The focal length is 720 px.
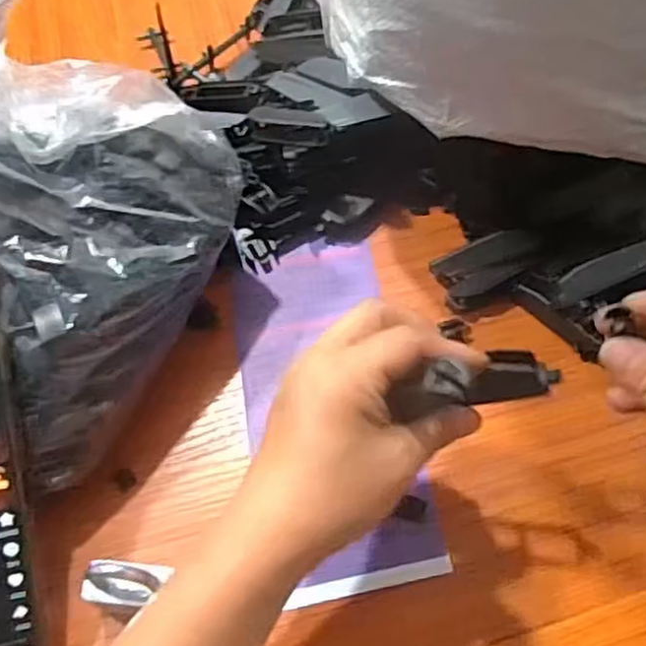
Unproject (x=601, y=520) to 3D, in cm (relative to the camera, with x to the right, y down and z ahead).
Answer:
(14.8, 10.4, 37.3)

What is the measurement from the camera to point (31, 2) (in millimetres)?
649

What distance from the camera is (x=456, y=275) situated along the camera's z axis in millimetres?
458

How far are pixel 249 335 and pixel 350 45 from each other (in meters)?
0.18

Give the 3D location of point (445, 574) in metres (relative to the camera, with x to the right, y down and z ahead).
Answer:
(0.065, 0.128, 0.371)

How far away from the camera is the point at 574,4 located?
31.1 cm

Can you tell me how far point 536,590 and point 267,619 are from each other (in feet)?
0.48

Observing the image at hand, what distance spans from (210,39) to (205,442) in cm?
36.1

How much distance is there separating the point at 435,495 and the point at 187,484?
13.6 centimetres

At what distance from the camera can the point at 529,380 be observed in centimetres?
31.6

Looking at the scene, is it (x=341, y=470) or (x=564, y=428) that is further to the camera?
(x=564, y=428)

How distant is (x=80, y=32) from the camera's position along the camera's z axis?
620mm

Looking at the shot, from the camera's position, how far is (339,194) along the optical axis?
0.49 metres

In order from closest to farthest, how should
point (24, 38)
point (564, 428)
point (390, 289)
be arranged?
point (564, 428)
point (390, 289)
point (24, 38)

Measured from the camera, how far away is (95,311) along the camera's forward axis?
1.219ft

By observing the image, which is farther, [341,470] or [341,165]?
[341,165]

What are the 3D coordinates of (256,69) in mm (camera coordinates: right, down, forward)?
(-50, -200, 565)

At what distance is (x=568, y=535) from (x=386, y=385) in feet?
0.51

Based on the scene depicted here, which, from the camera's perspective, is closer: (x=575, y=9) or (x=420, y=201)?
(x=575, y=9)

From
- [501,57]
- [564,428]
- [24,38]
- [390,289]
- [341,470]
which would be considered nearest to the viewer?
[341,470]

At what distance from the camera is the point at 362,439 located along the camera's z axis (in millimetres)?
288

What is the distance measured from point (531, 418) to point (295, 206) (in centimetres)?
20.6

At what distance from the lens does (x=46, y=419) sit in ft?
1.21
